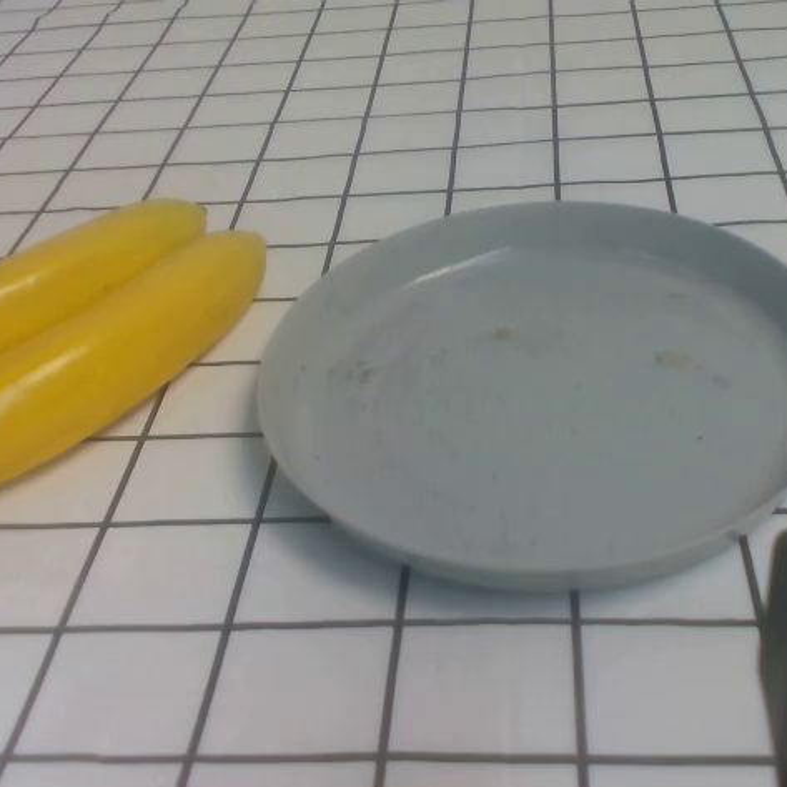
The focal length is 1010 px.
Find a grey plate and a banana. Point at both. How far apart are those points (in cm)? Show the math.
Grey plate: pixel (544, 395), depth ≈ 34.9 cm
Banana: pixel (12, 411), depth ≈ 32.3 cm
Gap across the image ≈ 17.1 cm
Depth gap = 34.9 − 32.3 = 2.6 cm
Straight-line distance = √(gap across the image² + depth gap²) = √(17.1² + 2.6²) = 17.3 cm
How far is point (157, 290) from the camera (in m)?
0.368
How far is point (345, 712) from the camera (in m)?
0.265
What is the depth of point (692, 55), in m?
0.548
